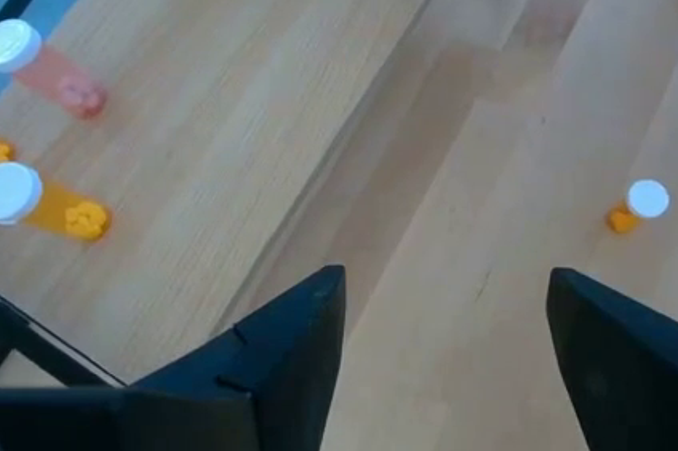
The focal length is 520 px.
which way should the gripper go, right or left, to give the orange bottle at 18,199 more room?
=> Right.
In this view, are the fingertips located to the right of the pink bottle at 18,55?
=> Yes.
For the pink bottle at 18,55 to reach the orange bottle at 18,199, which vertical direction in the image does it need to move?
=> Down.
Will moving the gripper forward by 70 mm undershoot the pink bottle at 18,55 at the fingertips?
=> Yes.
